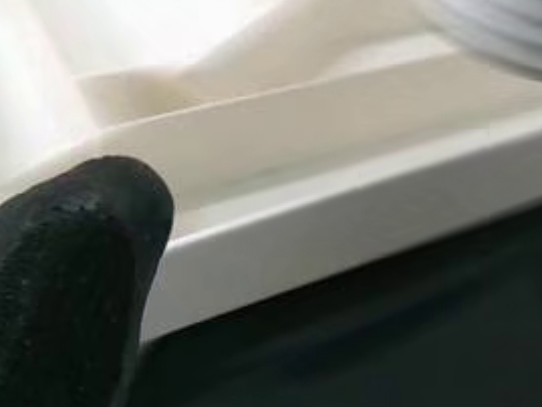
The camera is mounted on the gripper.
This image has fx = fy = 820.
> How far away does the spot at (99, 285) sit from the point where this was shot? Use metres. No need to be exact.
Looks like 0.08 metres.
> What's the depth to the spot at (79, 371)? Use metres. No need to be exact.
I'd say 0.08 metres.
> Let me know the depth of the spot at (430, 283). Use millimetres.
I'd estimate 228 millimetres.
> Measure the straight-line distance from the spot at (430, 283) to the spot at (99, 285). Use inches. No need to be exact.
~6 inches
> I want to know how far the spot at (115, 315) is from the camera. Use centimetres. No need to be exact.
Roughly 8 centimetres from the viewpoint.
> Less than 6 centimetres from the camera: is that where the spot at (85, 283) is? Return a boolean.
False
